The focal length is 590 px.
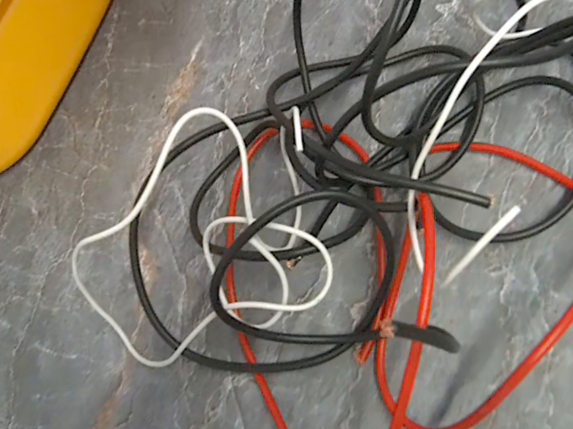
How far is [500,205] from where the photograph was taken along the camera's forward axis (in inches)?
8.50

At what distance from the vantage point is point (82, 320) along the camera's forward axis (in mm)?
259

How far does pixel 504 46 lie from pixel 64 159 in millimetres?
202

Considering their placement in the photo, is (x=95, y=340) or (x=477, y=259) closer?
(x=477, y=259)

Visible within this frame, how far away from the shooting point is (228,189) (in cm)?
25.6

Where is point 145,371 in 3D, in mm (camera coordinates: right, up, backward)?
(-55, -58, -242)

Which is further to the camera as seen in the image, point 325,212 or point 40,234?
point 40,234

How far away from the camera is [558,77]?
221mm

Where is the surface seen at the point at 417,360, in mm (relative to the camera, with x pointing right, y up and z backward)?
(47, -48, -207)

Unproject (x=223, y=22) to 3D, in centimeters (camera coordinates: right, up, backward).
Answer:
(-2.9, 8.5, -28.6)

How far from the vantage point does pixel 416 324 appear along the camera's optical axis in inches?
8.31

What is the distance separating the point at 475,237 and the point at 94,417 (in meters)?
0.162

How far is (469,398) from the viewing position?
199 millimetres

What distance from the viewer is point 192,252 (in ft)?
0.827

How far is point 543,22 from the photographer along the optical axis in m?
0.233

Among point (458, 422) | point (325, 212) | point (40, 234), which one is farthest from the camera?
point (40, 234)

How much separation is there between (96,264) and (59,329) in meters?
0.029

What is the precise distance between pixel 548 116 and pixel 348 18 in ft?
0.313

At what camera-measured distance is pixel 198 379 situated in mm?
234

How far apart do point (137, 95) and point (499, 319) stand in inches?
7.40

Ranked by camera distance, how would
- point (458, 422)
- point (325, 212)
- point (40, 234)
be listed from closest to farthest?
point (458, 422), point (325, 212), point (40, 234)

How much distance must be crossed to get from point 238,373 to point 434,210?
0.309 ft

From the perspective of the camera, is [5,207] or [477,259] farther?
[5,207]
